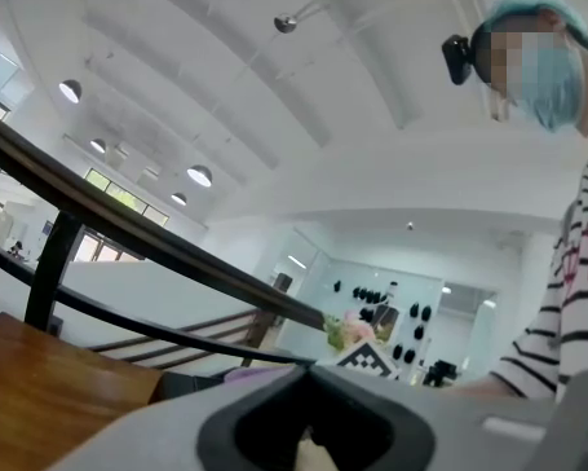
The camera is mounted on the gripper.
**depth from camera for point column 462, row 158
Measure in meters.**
~2.131 m.

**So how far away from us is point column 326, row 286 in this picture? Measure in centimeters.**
~532.1 cm.

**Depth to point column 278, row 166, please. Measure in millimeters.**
~5395 mm.

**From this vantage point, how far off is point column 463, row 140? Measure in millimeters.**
~2263 mm.

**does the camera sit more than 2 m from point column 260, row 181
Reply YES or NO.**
YES.

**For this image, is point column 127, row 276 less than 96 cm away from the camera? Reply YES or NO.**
NO.

